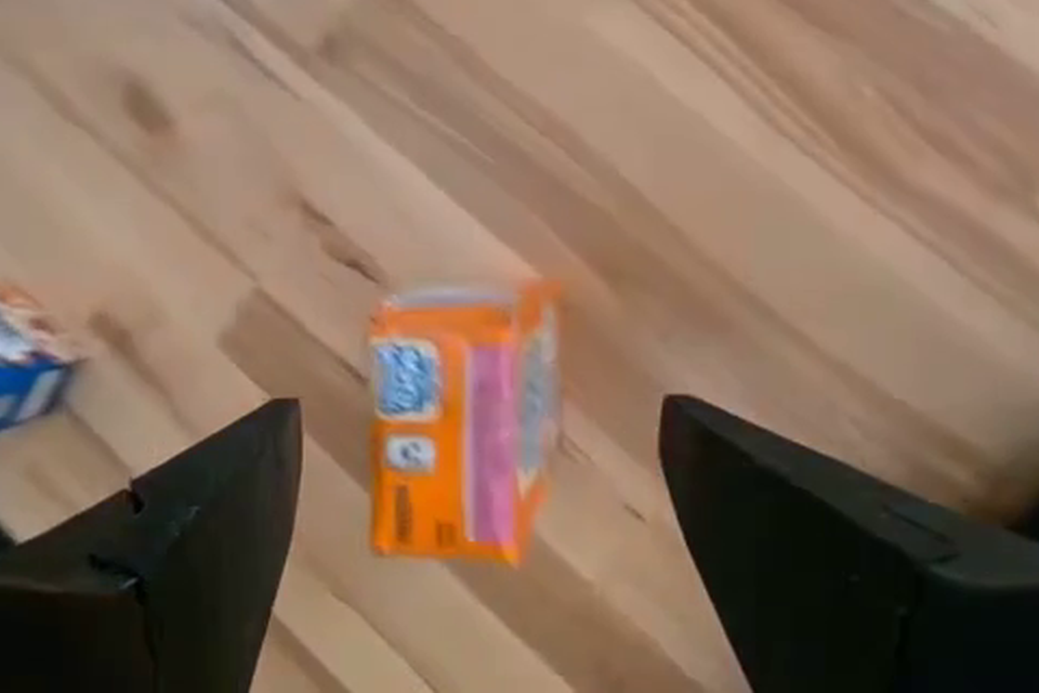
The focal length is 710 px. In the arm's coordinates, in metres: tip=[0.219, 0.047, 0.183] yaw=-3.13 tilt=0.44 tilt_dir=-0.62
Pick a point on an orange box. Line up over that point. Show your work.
Orange box: pixel (462, 434)
Where the gripper would land: (616, 302)
Offset right in the picture ≈ -0.027 m
Offset up in the picture ≈ -0.024 m
Picture right, in the arm's axes = (cos(yaw), sin(yaw)) = (cos(-3.13), sin(-3.13)) = (-1.000, -0.012)
Picture up, in the arm's axes = (-sin(yaw), cos(yaw)) = (0.012, -1.000)
Move = offset right * picture right + offset up * picture up = -0.027 * (-1.000, -0.012) + (-0.024) * (0.012, -1.000) = (0.027, 0.024) m
Goal = tip + move = (0.219, 0.047) + (0.027, 0.024) = (0.246, 0.071) m
Length of the move = sqrt(0.027^2 + 0.024^2) = 0.036 m
Lined up before moving (within 0.02 m)? 0.036 >= 0.02, so no
